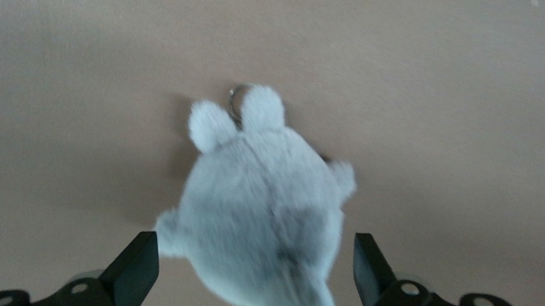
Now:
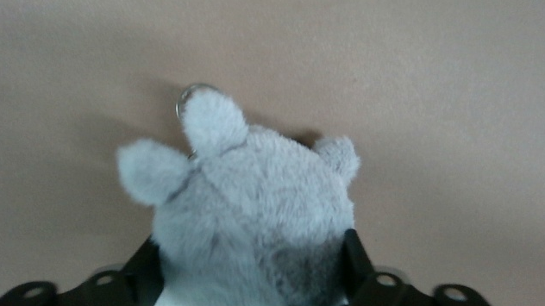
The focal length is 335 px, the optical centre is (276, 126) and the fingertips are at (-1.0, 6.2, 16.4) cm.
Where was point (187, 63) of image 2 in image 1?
[212, 86]
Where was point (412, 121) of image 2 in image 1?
[396, 137]
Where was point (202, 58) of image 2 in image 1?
[224, 82]
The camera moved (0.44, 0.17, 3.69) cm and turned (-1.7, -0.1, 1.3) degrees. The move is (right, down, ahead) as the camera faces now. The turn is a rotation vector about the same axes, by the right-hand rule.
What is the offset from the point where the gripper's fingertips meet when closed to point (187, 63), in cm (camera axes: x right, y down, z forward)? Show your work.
Match in image 1: (212, 86)
Lens distortion: small
Corrected for the turn = (212, 86) rotated by (1.7, 0.1, -1.3) degrees = (211, 77)
Parallax in x = 211 − 187 = 24 px
Pixels from centre = 211 − 276 = -65 px
Depth = (focal length × move right − pixels from centre × move ahead) / parallax = (335 × 0.44 − (-65) × 3.69) / 24 = (147.4 − (-239.85)) / 24 = 387.25 / 24 = 16.1 cm
Right of the camera = (x − centre x) × depth / focal length = (187 − 276) × 16.1 / 335 = -4.3 cm
Down from the camera = (y − centre y) × depth / focal length = (63 − 126) × 16.1 / 335 = -3.0 cm
Offset = (right, down, depth) − fingertips = (-4.3, -3.0, 16.1) − (-1.0, 6.2, 16.4) = (-3.3, -9.2, -0.3) cm
Between the fingers? no
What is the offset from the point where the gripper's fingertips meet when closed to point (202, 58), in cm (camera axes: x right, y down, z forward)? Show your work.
Match in image 1: (224, 82)
Lens distortion: small
Corrected for the turn = (224, 82) rotated by (1.7, 0.1, -1.3) degrees = (223, 73)
Parallax in x = 223 − 202 = 21 px
Pixels from centre = 223 − 276 = -53 px
Depth = (focal length × move right − pixels from centre × move ahead) / parallax = (335 × 0.44 − (-53) × 3.69) / 21 = (147.4 − (-195.57)) / 21 = 342.97 / 21 = 16.3 cm
Right of the camera = (x − centre x) × depth / focal length = (202 − 276) × 16.3 / 335 = -3.6 cm
Down from the camera = (y − centre y) × depth / focal length = (58 − 126) × 16.3 / 335 = -3.3 cm
Offset = (right, down, depth) − fingertips = (-3.6, -3.3, 16.3) − (-1.0, 6.2, 16.4) = (-2.6, -9.5, -0.1) cm
Between the fingers? no
